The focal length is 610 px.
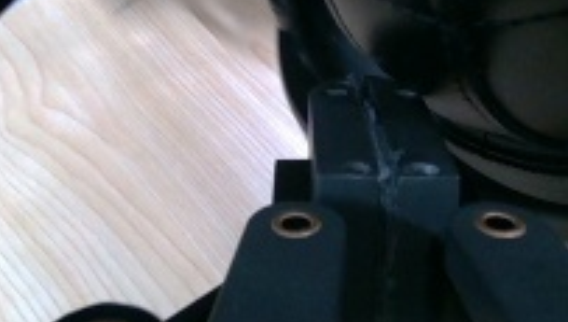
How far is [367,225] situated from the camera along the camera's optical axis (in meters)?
0.08

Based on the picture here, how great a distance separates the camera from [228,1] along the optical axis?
0.35 m

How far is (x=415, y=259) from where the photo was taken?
3.31 inches

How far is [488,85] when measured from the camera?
0.09 metres

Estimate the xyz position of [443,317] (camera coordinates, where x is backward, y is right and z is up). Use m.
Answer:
(-0.085, 0.022, -0.021)

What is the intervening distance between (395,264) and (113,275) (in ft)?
0.76

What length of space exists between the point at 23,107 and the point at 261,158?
0.511 feet

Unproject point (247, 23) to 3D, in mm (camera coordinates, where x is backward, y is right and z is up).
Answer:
(-338, -20, 77)

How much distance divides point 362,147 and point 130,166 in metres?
0.25

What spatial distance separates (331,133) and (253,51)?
24.1 centimetres

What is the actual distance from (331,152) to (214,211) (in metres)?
0.21

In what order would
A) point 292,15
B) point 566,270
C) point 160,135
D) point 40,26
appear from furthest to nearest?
point 40,26
point 160,135
point 292,15
point 566,270

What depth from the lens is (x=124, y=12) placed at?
1.216ft

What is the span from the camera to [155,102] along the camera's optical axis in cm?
33.2

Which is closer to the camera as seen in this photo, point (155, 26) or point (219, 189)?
point (219, 189)

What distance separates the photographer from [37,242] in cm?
31.4

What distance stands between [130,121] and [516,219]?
0.28 metres

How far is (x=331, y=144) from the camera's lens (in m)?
0.09

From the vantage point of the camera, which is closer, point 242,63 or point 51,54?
point 242,63

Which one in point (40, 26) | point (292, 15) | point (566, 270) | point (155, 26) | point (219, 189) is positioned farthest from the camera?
point (40, 26)

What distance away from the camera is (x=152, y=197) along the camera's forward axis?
306 millimetres

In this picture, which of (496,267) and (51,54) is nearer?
(496,267)

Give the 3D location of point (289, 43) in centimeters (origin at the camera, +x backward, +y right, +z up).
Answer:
(-18.7, 0.2, 3.7)
